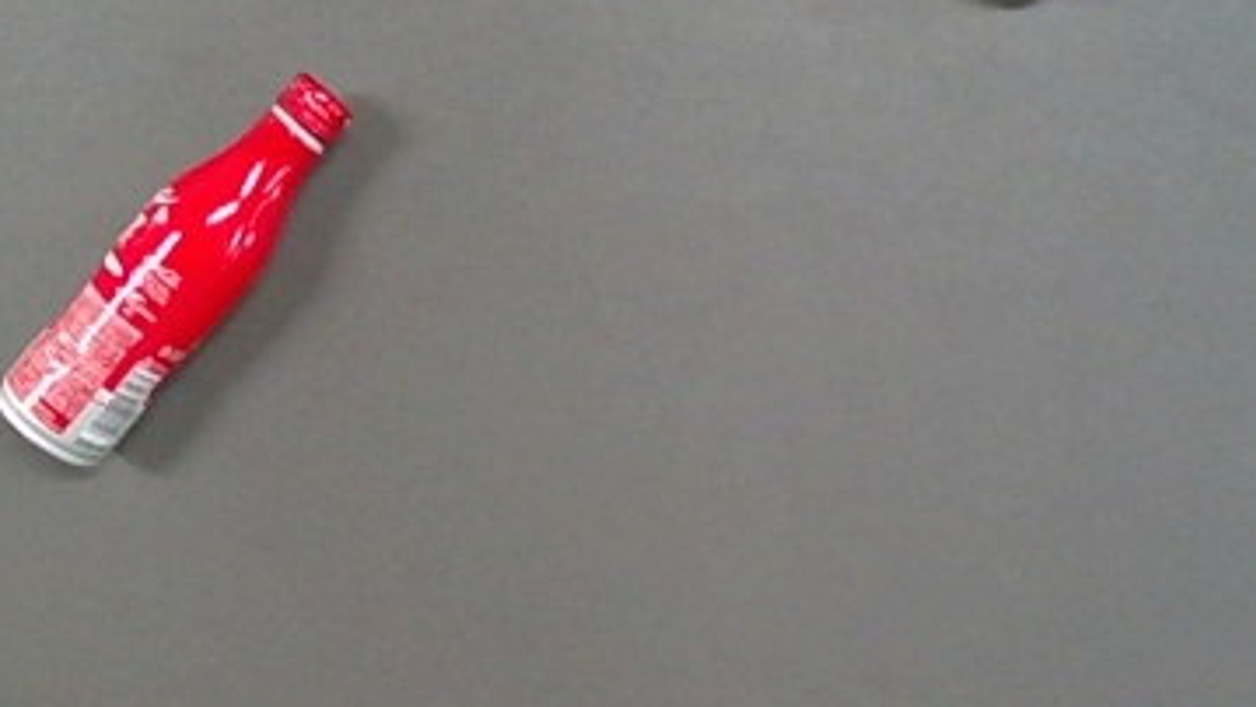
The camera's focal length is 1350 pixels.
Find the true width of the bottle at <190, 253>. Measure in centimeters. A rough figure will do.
5 cm
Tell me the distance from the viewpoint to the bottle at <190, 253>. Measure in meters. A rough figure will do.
0.54 m
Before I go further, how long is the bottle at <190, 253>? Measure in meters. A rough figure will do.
0.19 m
